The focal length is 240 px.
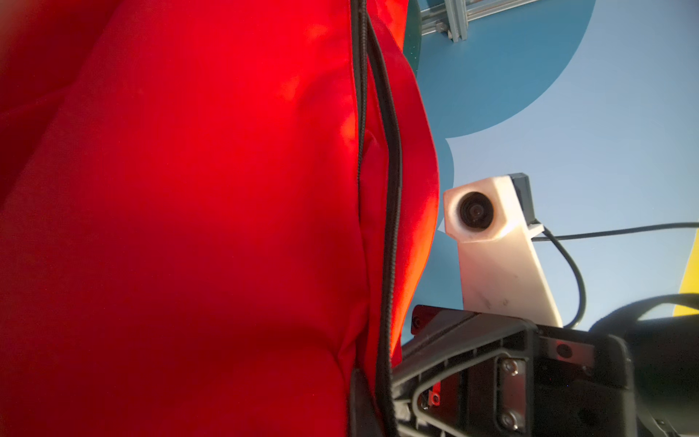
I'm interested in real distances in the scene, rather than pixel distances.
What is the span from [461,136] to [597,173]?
262 millimetres

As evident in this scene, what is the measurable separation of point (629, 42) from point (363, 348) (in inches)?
28.21

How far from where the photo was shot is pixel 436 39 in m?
0.593

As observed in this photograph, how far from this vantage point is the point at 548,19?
0.492 meters

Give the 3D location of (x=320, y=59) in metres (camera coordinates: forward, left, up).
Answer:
(0.107, 0.010, 0.075)

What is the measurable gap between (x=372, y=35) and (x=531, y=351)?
14.9cm

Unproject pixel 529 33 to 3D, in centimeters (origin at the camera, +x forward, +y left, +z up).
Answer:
(50.9, -38.5, 40.5)

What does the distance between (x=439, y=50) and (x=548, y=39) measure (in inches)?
8.37

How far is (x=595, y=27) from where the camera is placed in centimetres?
46.0

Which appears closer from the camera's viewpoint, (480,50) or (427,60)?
(480,50)

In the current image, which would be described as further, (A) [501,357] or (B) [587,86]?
(B) [587,86]

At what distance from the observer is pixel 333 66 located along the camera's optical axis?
0.108 m

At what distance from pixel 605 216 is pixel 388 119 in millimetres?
607

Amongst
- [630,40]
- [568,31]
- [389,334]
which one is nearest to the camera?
[389,334]

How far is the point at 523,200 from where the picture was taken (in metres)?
0.132

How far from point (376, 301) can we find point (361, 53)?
95 millimetres

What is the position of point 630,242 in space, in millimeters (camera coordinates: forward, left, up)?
(453, -532, 0)

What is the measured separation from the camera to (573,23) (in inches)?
18.70

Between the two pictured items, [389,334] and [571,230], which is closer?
[389,334]

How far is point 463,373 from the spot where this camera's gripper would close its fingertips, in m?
0.062

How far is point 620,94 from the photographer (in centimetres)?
44.9

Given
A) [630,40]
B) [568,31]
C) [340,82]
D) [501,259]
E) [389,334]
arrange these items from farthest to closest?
[568,31] → [630,40] → [501,259] → [340,82] → [389,334]

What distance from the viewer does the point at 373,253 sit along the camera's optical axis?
0.330 ft

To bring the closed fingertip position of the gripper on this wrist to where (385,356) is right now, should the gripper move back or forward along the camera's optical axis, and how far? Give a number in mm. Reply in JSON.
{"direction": "back", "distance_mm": 20}

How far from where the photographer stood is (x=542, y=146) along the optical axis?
1.672 feet

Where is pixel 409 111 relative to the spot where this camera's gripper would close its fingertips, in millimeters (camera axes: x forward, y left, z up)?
(13, -29, 104)
